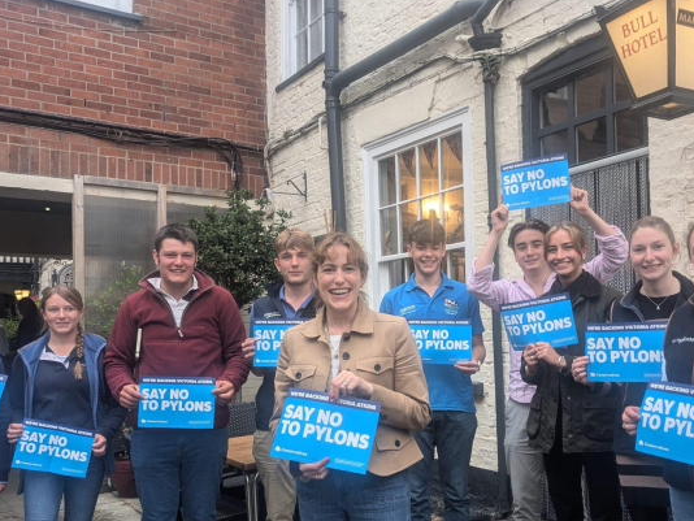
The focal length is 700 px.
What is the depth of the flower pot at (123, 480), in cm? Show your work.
Edge pixels: (119, 458), (125, 498)
Real span ≈ 37.9 cm
Span in pixels = √((125 − 119)² + (498 − 458)²) = 40 px
Distance = focal length × real span / span in pixels = 700 × 37.9 / 40 = 663.2 cm
